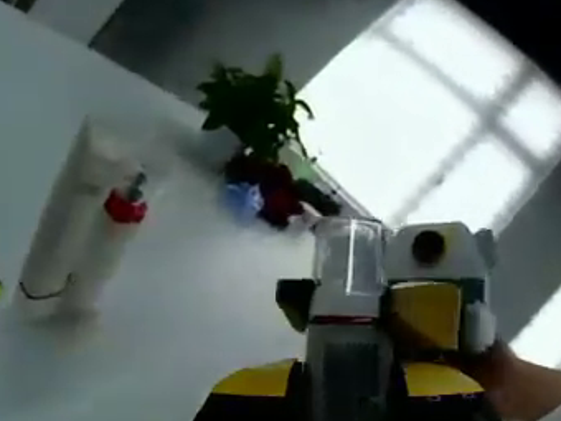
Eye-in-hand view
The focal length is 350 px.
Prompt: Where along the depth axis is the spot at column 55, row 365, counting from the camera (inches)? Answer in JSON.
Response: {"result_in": 8.7}

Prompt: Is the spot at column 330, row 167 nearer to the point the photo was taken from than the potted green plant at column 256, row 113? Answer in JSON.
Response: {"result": false}

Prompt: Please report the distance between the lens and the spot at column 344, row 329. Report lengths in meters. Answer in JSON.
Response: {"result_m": 0.106}

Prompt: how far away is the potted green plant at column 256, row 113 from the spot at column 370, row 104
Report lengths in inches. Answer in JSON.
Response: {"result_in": 61.7}

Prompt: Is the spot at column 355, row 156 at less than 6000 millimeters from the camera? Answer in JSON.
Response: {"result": true}

